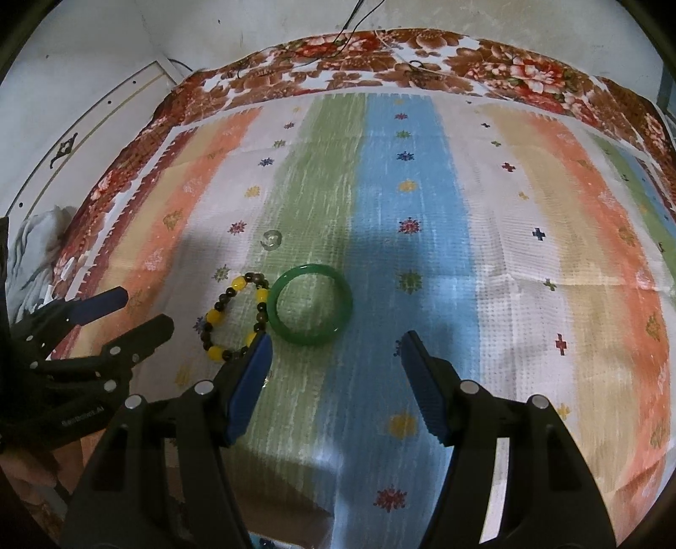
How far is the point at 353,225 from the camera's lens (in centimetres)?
25.7

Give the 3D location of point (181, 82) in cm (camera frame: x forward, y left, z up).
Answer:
(68.1, 62.8, 76.1)

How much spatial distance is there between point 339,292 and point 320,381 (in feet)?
0.26

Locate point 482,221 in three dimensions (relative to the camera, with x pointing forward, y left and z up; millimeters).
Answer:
(232, -147, 53)

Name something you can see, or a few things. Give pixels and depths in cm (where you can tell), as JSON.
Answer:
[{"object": "bangle", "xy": [311, 311]}, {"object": "cloth", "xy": [486, 262], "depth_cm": 21.0}, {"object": "small clear ring", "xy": [271, 239]}]

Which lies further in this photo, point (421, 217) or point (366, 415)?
point (421, 217)

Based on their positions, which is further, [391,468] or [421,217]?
[421,217]

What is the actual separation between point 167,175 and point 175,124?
309mm

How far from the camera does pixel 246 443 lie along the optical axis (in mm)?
164

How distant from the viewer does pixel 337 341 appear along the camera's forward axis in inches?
7.89

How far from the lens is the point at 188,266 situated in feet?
0.89

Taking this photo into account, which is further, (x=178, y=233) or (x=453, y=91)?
(x=453, y=91)

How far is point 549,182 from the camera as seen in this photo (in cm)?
24.5

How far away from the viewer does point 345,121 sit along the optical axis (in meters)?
0.37

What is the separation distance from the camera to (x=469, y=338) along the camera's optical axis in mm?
181

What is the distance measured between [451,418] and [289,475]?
0.501 feet

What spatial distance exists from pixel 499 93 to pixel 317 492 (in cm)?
73.6

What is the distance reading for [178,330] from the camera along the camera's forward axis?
0.23 metres
